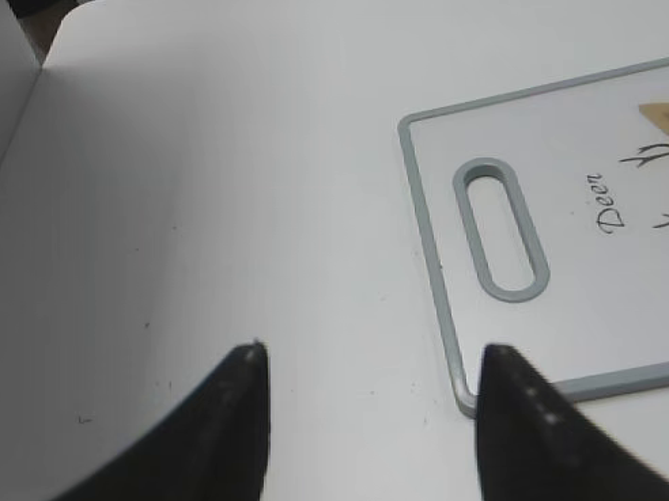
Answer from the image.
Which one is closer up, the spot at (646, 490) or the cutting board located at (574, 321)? the spot at (646, 490)
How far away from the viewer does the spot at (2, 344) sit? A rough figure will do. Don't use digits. four hundred twenty-three millimetres
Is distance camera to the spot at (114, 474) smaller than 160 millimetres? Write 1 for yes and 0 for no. 1
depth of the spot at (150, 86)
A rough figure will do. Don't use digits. five hundred fifty-three millimetres
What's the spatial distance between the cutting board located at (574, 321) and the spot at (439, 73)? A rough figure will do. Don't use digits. two hundred twenty-six millimetres
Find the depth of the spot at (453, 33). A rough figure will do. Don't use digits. five hundred eighteen millimetres
